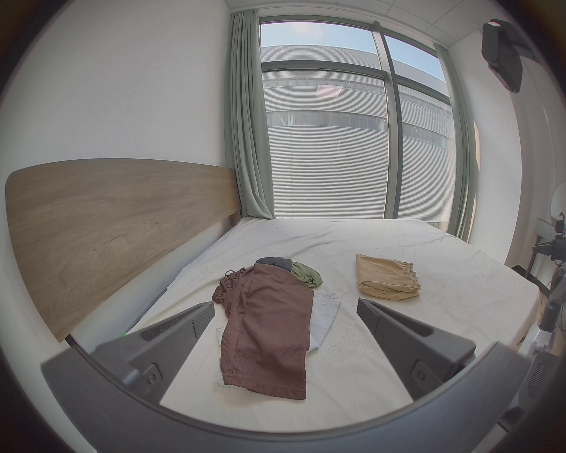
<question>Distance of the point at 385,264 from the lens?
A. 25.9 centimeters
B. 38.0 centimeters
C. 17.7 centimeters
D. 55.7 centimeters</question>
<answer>D</answer>
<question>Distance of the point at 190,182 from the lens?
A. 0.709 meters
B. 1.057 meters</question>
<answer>A</answer>
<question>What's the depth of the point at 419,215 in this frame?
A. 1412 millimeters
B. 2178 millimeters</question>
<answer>A</answer>
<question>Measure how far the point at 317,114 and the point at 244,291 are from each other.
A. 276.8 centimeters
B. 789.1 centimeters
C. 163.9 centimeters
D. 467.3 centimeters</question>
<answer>C</answer>
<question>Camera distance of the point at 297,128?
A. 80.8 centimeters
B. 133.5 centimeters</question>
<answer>B</answer>
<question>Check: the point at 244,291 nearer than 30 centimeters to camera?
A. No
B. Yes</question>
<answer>A</answer>
